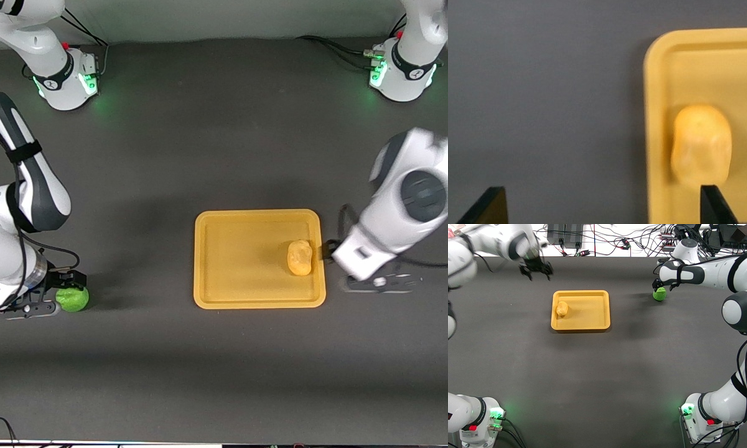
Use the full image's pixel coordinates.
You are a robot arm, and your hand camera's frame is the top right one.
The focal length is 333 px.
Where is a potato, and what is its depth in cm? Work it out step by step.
Position in the image: (701, 143)
Edge pixels: (673, 147), (731, 147)
Size in the image = 731 - 673 = 58 px
Real size ≈ 6.0 cm
Distance = focal length · real size / size in the image = 333 · 6.0 / 58 = 34.4 cm
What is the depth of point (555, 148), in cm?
38.6
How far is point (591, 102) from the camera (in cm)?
37.7
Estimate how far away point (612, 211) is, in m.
0.400
